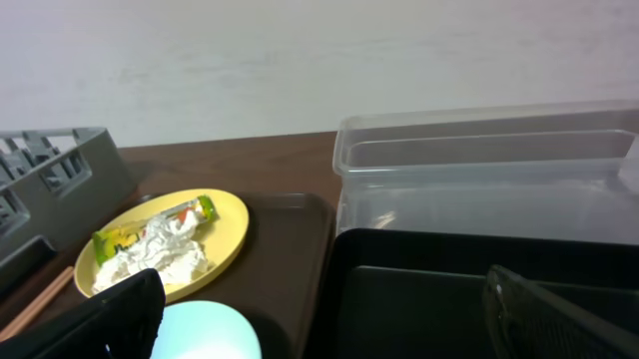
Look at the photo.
depth reading for the surface at (592, 180): 37.5 centimetres
viewer distance to the tub at (479, 171): 36.1 centimetres
the wrapper at (122, 238) behind the surface at (175, 323) (depth): 11.7 centimetres
camera depth of the plate at (225, 234): 37.7 centimetres
the blue bowl at (205, 334) ↔ the wrapper at (122, 238) distance: 18.4 centimetres
viewer distance to the surface at (44, 88): 62.3 centimetres
the blue bowl at (205, 334) depth from viewpoint: 25.0 centimetres
the surface at (357, 249) depth (from camera): 31.1 centimetres
